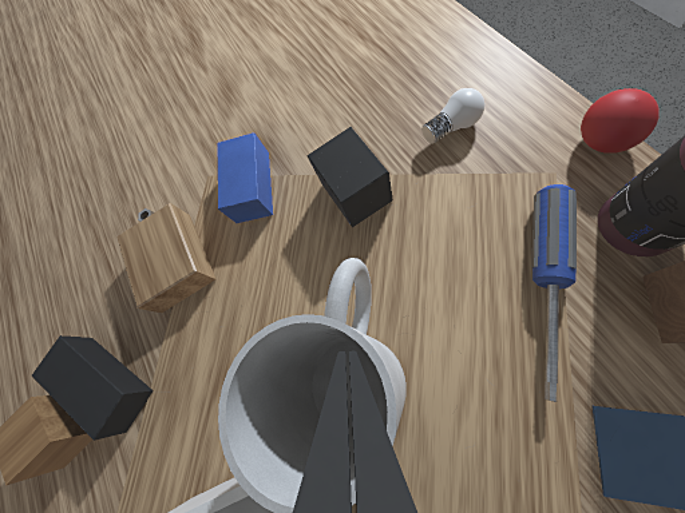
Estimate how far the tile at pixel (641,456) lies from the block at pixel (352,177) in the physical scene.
0.230 meters
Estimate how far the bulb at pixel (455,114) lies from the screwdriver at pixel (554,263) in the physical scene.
0.128 meters
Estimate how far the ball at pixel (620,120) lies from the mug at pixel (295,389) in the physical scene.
0.259 meters
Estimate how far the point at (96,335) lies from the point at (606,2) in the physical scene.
1.904 meters
